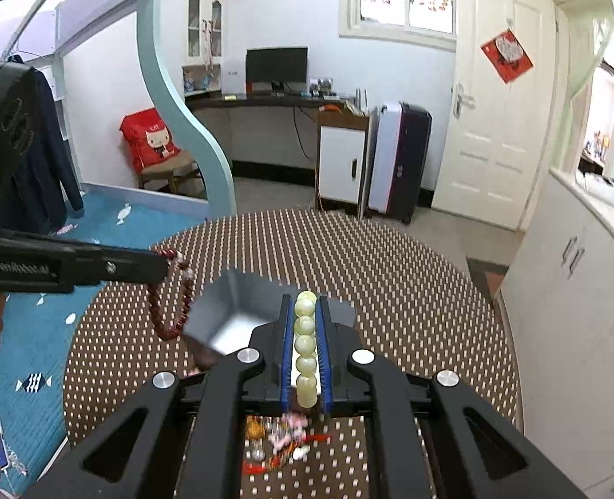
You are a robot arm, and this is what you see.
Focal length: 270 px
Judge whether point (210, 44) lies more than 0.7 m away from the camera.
yes
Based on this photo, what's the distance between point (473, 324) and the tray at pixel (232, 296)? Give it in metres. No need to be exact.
around 0.31 m
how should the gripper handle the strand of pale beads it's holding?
Gently, without yanking the strand
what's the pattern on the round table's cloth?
It's brown with small white dots all over.
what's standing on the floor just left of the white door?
An upright suitcase
